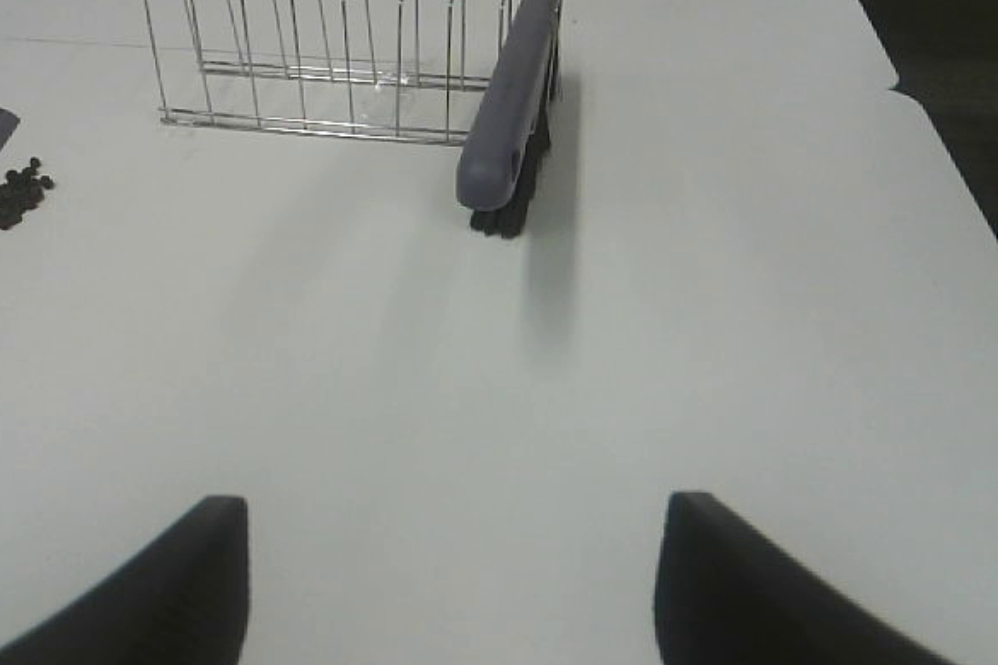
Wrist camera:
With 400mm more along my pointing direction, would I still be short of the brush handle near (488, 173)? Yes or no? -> No.
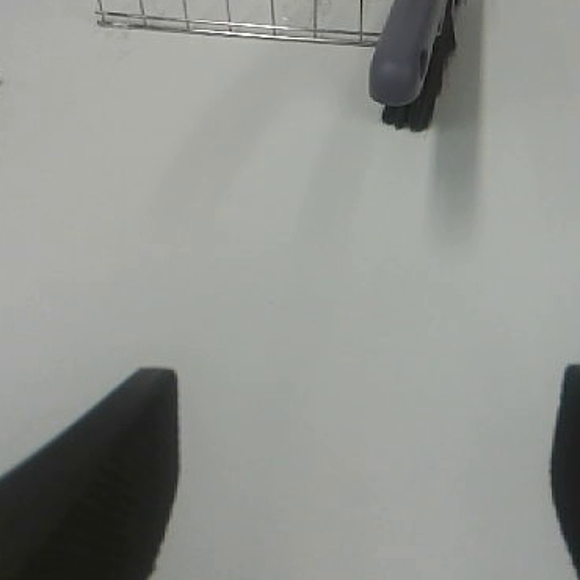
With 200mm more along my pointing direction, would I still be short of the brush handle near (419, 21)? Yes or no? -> Yes.
